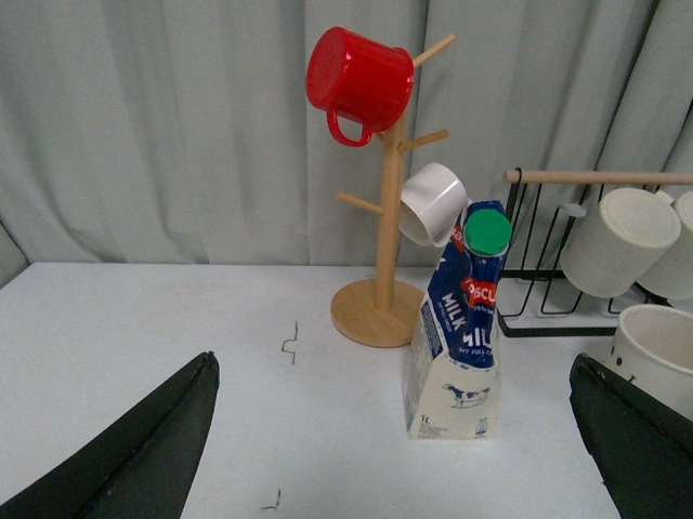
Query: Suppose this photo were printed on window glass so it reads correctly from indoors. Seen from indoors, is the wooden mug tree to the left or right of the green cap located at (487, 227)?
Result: left
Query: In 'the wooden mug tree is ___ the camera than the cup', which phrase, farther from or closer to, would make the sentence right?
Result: farther from
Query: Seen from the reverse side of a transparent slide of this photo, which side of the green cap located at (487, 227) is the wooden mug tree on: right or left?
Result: right
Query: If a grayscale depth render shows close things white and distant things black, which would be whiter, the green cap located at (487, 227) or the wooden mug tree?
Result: the green cap
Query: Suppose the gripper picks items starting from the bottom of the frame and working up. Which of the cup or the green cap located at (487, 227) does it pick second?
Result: the cup
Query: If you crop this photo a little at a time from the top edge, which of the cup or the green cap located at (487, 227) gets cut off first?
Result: the cup
